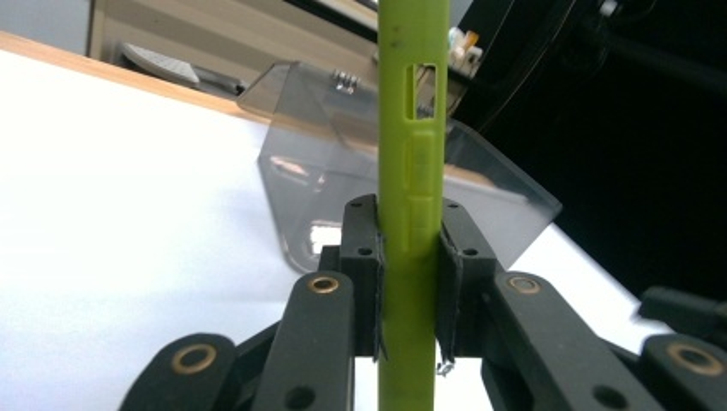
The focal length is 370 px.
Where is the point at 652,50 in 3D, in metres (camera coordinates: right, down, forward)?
(0.903, -0.486, 1.157)

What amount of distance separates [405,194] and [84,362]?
160 millimetres

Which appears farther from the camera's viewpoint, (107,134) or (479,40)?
(479,40)

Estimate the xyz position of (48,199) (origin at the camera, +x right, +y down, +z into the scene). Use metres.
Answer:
(-0.182, -0.003, 0.213)

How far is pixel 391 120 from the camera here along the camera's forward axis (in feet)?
0.280

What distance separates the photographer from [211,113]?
1.279 ft

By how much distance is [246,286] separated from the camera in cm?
22.8

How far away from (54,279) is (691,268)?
4.564 feet

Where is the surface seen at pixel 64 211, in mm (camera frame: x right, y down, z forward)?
(-172, 4, 211)

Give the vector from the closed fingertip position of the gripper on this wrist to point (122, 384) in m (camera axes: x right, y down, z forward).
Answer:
(-0.112, 0.069, 0.043)

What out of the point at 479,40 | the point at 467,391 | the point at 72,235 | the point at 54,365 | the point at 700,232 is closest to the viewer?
the point at 54,365

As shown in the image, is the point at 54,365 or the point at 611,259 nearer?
the point at 54,365

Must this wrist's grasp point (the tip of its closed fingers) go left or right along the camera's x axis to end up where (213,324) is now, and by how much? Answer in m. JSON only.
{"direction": "left", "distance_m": 0.090}

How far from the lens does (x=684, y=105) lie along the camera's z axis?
1.112m

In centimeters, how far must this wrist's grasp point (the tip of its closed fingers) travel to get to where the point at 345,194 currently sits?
11.8

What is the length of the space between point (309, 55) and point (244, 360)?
4.902 feet

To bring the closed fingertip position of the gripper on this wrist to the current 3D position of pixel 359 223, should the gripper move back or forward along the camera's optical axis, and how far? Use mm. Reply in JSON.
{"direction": "back", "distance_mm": 19}

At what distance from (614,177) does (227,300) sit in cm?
141.5

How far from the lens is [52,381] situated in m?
0.146

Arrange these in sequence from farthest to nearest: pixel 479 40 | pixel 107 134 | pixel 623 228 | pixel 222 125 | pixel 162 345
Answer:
1. pixel 479 40
2. pixel 623 228
3. pixel 222 125
4. pixel 107 134
5. pixel 162 345

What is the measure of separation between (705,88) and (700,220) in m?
0.370

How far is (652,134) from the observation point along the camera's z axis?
46.52 inches

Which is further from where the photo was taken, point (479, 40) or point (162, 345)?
point (479, 40)

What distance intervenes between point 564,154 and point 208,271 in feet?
4.974

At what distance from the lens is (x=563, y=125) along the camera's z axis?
1466 millimetres

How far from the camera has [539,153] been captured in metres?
1.541

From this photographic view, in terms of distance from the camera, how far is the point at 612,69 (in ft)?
4.351
